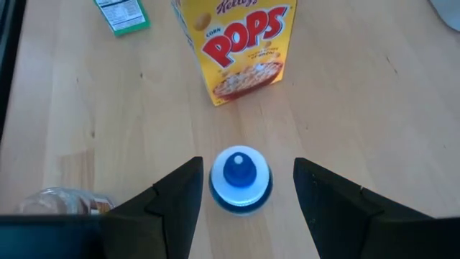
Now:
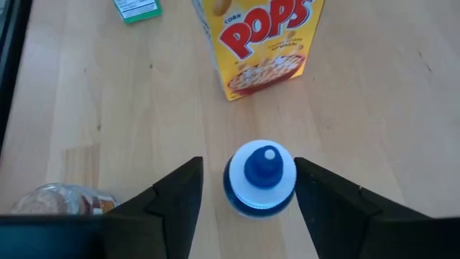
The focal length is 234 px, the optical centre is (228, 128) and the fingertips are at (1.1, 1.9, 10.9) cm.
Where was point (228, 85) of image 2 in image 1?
[213, 92]
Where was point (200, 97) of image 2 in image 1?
[188, 103]
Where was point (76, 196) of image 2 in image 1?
[75, 198]
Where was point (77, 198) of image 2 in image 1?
[75, 200]
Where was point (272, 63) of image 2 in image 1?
[253, 70]
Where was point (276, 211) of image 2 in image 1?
[255, 207]
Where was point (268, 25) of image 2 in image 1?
[246, 37]
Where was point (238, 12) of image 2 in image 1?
[218, 27]
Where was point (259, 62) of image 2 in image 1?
[241, 69]
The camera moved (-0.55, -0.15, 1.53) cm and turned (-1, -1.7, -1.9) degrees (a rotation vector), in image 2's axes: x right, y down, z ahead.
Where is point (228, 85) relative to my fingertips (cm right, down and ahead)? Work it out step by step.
In image 1: (213, 92)
Lens distortion: small
With the camera's turn undone = (213, 92) rotated by (1, 1.7, 1.9) degrees = (221, 87)
Shift in x = 221 − 228 = -7 px, too small to triangulate
Estimated depth ≈ 18.8 cm
Right of the camera = (x − centre x) × depth / focal length = (228 − 228) × 18.8 / 234 = 0.0 cm
Down from the camera = (y − centre y) × depth / focal length = (85 − 128) × 18.8 / 234 = -3.5 cm
From the fingertips = (right, down, depth) − fingertips = (0.0, -3.5, 18.8) − (1.1, 1.9, 10.9) = (-1.1, -5.4, 7.9) cm
Between the fingers? no
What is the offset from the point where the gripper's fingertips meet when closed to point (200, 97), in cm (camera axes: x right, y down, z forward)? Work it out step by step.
In image 1: (188, 103)
Lens distortion: small
With the camera's turn undone = (188, 103) rotated by (1, 1.7, 1.9) degrees = (196, 98)
Shift in x = 196 − 200 = -4 px, too small to triangulate
Estimated depth ≈ 21.5 cm
Right of the camera = (x − centre x) × depth / focal length = (200 − 228) × 21.5 / 234 = -2.6 cm
Down from the camera = (y − centre y) × depth / focal length = (97 − 128) × 21.5 / 234 = -2.8 cm
From the fingertips = (right, down, depth) − fingertips = (-2.6, -2.8, 21.5) − (1.1, 1.9, 10.9) = (-3.7, -4.7, 10.6) cm
Between the fingers? no
